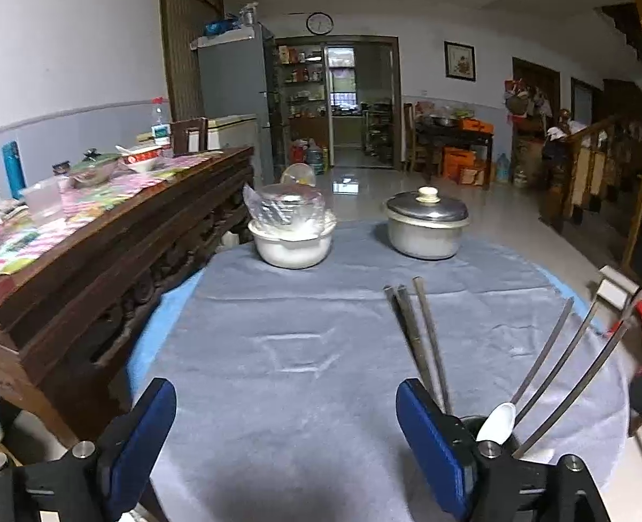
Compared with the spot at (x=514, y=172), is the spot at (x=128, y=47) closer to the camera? yes
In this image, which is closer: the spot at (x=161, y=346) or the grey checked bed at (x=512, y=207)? not in the image
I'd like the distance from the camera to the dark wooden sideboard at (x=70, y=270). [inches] 13 inches
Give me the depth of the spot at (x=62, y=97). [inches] 45 inches
